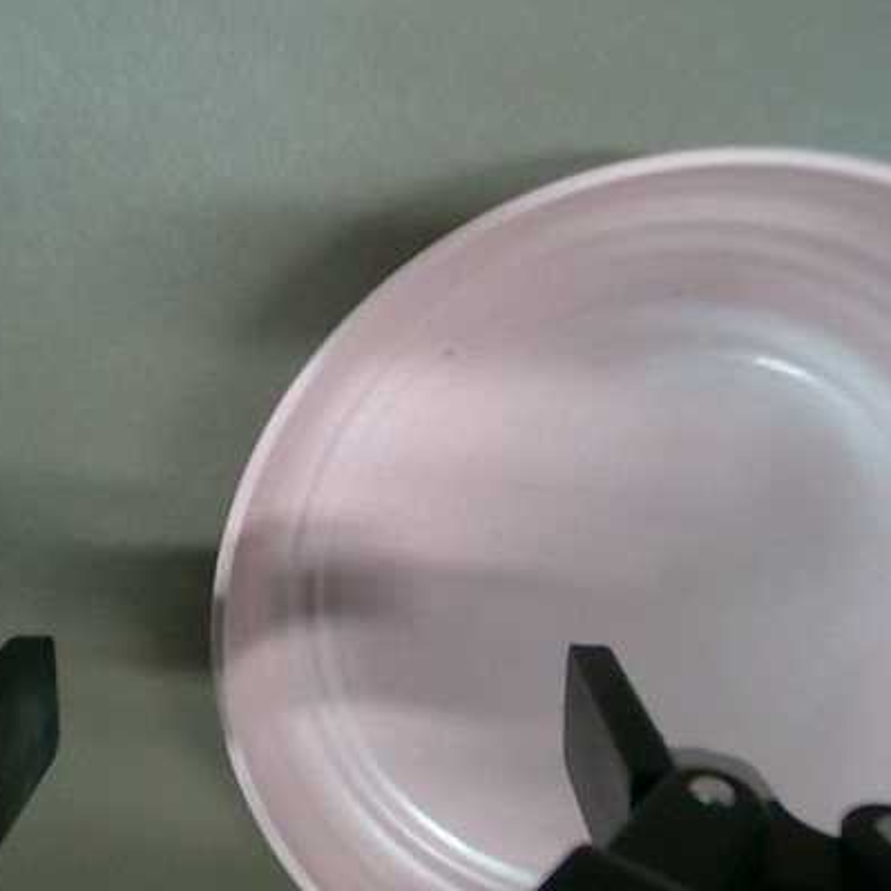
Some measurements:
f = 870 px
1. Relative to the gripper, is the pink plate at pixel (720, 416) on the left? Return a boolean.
false
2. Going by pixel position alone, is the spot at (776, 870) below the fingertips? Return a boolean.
true
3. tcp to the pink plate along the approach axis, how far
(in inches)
1.0in
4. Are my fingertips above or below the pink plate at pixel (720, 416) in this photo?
below
